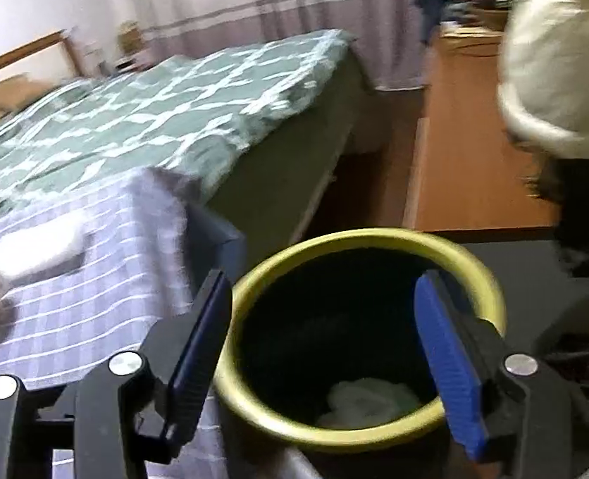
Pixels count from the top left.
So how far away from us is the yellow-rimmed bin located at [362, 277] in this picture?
Roughly 43.7 centimetres.
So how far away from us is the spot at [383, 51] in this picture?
Roughly 261.6 centimetres.
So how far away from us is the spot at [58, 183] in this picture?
Roughly 112.9 centimetres.
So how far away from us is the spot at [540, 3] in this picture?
Roughly 23.6 centimetres.
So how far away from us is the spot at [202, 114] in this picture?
Roughly 127.1 centimetres.
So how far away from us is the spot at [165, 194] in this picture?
Roughly 51.2 centimetres.
